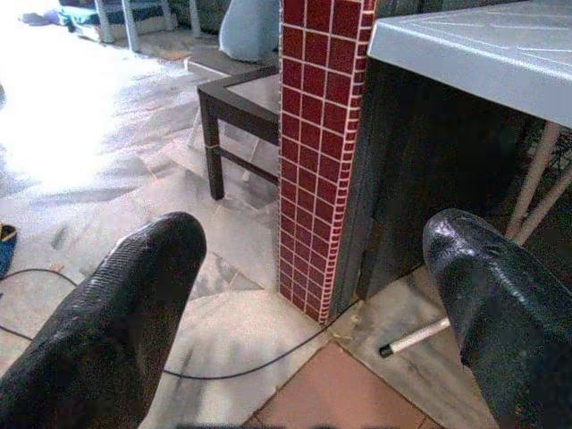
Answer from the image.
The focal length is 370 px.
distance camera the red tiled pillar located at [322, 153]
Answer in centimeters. 63.1 centimeters.
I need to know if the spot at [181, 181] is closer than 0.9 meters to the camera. No.
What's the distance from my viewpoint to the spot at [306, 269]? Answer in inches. 33.2 inches.
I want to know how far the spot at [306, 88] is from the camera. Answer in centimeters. 59.2 centimeters.
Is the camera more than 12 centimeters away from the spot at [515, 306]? No.
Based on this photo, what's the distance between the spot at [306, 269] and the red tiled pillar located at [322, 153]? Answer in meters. 0.316 meters.
